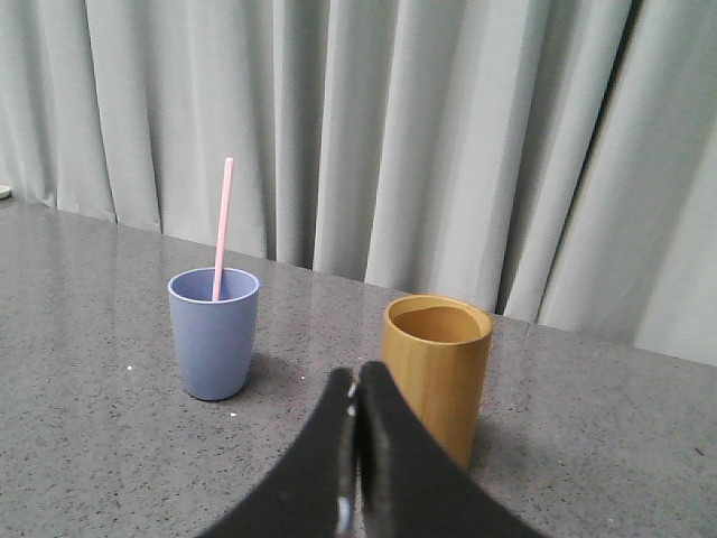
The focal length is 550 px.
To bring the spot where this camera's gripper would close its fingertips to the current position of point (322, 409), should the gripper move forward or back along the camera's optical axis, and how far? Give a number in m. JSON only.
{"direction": "back", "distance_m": 0.024}

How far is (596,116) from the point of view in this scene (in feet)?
2.058

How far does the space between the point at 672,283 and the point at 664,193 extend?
11.4 centimetres

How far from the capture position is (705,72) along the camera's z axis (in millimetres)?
589

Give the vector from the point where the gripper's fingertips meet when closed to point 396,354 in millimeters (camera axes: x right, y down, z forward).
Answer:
(25, 36, 266)

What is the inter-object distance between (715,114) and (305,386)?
1.724 feet

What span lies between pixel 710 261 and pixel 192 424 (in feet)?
1.934

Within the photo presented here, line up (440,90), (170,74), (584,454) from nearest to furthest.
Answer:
(584,454) → (440,90) → (170,74)

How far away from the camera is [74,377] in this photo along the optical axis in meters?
0.519

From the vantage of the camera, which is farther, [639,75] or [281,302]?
[281,302]

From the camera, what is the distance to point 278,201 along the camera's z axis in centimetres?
82.0

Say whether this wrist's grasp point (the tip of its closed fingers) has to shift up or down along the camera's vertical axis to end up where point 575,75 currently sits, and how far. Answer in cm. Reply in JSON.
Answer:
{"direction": "up", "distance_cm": 23.2}

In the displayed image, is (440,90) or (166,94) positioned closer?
(440,90)

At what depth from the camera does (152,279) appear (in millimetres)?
741

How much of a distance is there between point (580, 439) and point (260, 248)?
0.530 m

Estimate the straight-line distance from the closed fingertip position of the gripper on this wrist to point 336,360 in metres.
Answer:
0.476

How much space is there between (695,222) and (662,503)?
35.2 centimetres

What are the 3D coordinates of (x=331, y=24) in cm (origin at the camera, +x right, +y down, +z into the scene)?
(-3.1, -29.5, 70.6)

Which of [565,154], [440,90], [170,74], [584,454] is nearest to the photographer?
[584,454]

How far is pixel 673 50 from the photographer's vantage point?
0.578 m

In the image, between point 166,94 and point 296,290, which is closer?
point 296,290

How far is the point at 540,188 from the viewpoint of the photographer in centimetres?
67.2

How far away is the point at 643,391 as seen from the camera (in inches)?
22.88

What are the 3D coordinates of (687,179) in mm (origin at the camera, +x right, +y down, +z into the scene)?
(381, -87, 639)

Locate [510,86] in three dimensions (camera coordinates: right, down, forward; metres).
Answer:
(0.179, -0.195, 0.640)

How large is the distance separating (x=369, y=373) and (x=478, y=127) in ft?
2.022

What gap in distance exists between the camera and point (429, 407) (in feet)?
1.268
